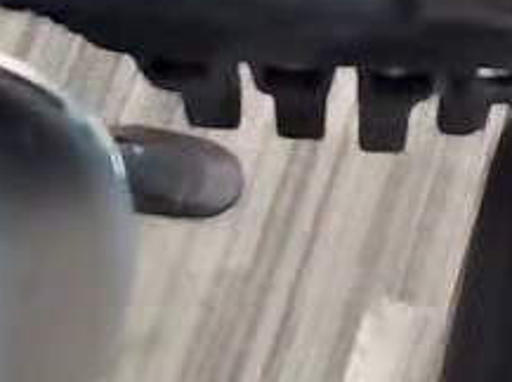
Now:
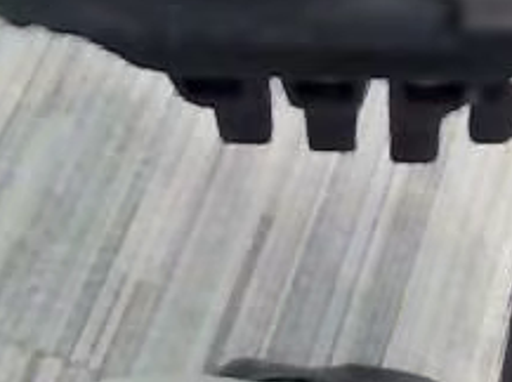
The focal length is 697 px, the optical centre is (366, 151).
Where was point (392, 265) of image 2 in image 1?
hidden
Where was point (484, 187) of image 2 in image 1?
out of view
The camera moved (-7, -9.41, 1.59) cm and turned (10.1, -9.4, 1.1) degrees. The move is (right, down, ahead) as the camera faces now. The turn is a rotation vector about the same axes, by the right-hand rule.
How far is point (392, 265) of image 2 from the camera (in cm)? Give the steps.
Match in image 1: hidden, so can't triangulate
Depth ~ 55.8 cm
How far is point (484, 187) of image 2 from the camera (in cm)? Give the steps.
Match in image 1: out of view, so can't triangulate
Depth ~ 56.6 cm
